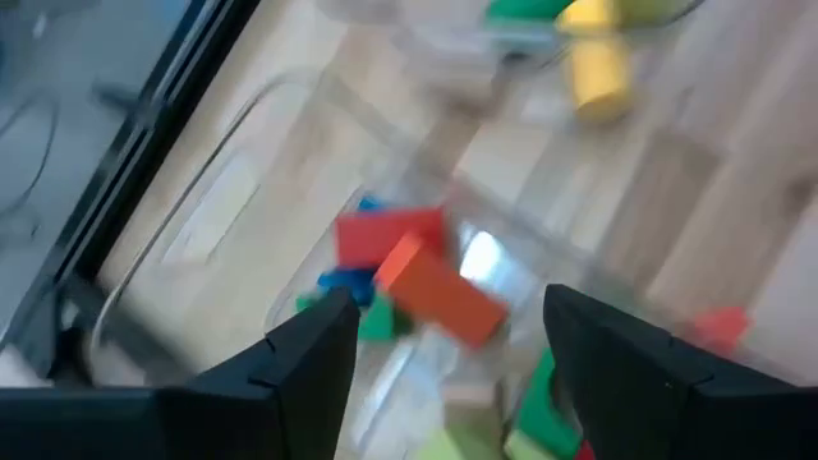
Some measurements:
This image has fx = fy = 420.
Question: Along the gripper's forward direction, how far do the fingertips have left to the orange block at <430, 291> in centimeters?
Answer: About 9.8 cm.

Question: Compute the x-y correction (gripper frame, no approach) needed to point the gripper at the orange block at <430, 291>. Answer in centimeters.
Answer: Left 0.1 cm, down 4.8 cm.

